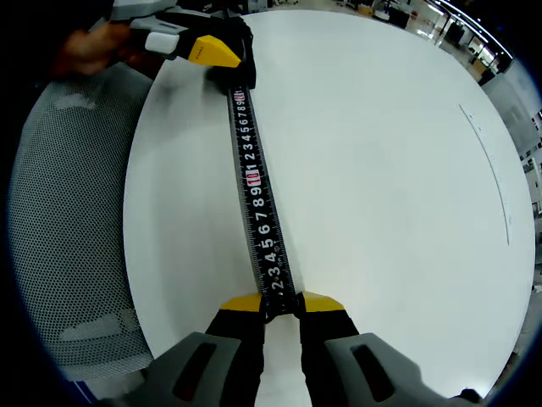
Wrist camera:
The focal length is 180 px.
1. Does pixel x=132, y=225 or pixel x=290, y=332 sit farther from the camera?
pixel x=132, y=225
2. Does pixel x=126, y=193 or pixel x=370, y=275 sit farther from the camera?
pixel x=126, y=193
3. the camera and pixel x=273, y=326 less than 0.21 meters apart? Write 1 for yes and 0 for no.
1
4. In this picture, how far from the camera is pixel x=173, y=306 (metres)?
0.127
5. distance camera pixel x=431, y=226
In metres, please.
0.133
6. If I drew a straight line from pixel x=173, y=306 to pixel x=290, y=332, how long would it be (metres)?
0.108
